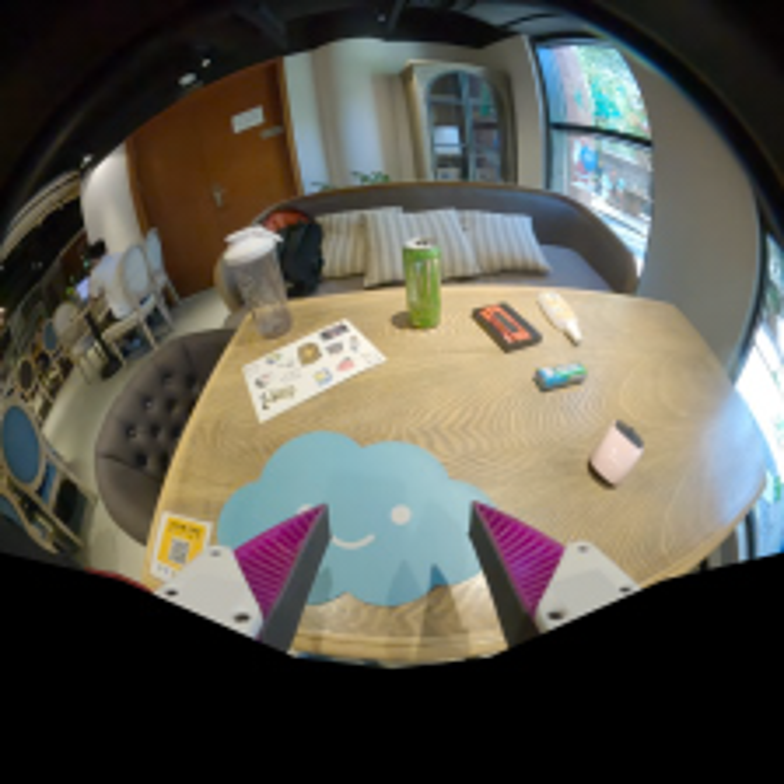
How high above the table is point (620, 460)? 2.8 centimetres.
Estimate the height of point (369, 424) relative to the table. 0.0 centimetres.
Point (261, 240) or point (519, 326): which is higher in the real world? Point (261, 240).
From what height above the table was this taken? 31.3 centimetres.
